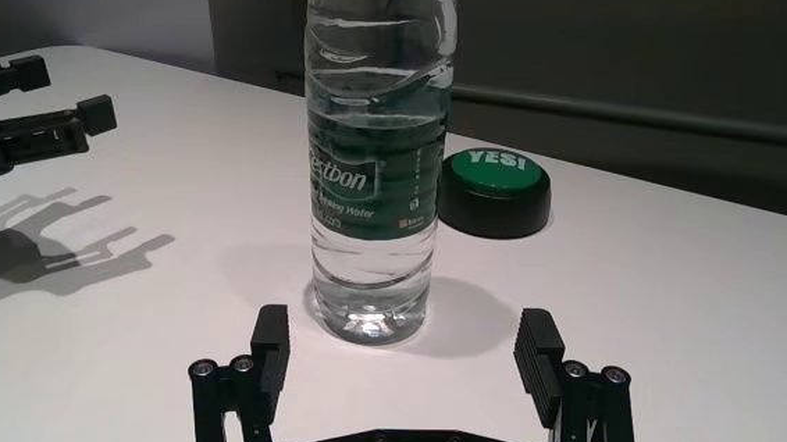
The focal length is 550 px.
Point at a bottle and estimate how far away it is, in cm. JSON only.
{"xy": [381, 29], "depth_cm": 20.5}
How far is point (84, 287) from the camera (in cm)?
32.9
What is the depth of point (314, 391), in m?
0.268
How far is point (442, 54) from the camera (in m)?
0.219
